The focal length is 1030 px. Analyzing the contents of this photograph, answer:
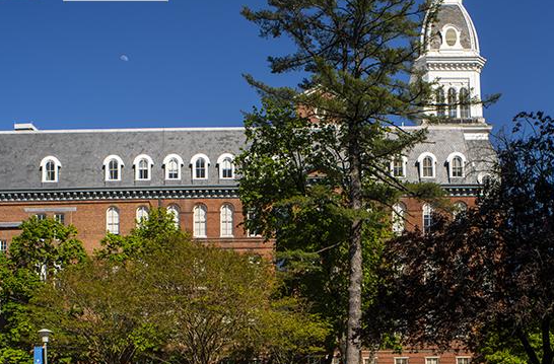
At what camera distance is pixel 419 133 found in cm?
4183

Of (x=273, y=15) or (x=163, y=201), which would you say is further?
(x=163, y=201)

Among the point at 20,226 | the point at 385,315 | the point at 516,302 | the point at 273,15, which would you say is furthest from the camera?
the point at 20,226

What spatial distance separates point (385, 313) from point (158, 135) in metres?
47.1

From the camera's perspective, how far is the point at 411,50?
4223 centimetres

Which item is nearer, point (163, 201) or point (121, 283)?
point (121, 283)

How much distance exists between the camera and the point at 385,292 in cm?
3236

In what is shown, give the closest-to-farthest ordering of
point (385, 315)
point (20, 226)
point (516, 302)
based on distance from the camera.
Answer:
point (516, 302) < point (385, 315) < point (20, 226)

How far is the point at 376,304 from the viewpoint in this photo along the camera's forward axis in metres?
32.4

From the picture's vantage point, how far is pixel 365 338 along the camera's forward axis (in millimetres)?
33626

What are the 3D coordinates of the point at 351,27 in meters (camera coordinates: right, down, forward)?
(3.10, -6.42, 42.80)

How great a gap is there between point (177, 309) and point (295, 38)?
12357mm

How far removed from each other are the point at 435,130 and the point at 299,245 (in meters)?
29.8

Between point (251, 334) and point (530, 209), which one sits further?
point (251, 334)

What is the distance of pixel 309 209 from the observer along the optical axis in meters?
47.1

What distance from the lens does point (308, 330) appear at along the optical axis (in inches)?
1873

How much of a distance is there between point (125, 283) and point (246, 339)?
7.47 meters

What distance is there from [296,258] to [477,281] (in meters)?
15.7

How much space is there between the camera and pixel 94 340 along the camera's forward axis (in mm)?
51769

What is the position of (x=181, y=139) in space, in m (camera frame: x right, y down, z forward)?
(-7.05, -3.14, 76.35)

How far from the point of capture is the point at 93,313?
5280 cm

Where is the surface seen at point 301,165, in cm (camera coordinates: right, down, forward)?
(111, -72, 4599)

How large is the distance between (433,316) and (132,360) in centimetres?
3457
